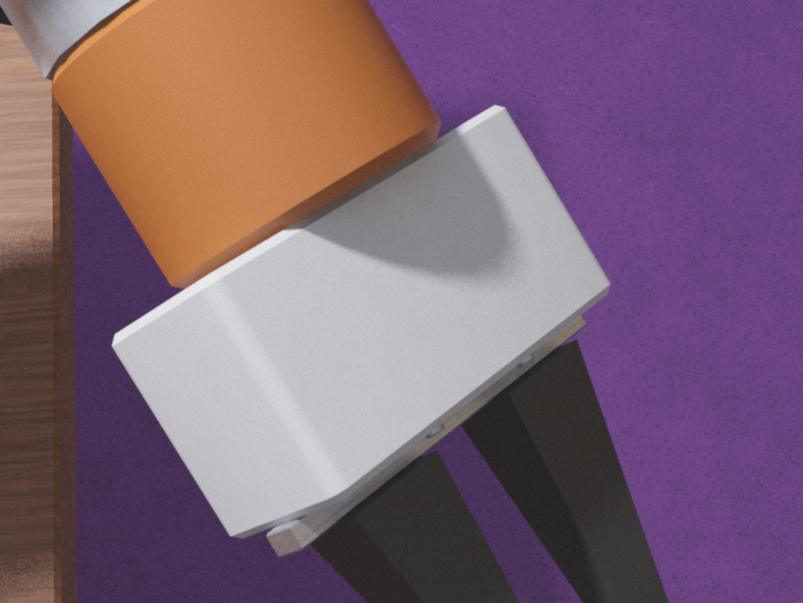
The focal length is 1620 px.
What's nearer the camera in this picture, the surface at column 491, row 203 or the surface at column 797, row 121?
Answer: The surface at column 491, row 203.
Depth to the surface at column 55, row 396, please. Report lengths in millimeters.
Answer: 512 mm.
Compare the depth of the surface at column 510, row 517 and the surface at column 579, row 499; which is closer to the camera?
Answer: The surface at column 579, row 499.
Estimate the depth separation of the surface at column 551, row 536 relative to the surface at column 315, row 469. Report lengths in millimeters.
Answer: 63 mm.
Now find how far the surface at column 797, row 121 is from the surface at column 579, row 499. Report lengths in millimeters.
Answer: 919 mm.
